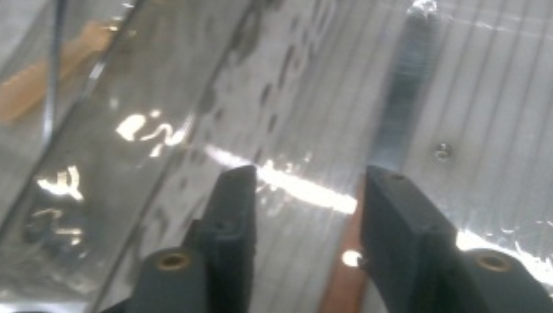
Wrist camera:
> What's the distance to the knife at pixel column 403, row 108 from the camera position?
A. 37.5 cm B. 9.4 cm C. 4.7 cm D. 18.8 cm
D.
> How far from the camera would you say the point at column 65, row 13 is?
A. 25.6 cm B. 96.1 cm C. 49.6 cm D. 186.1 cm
A.
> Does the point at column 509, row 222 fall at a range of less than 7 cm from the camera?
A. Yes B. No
B.
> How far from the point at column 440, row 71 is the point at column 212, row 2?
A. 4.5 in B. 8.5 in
A.
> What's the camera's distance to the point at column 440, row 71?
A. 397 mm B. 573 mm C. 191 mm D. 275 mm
C.
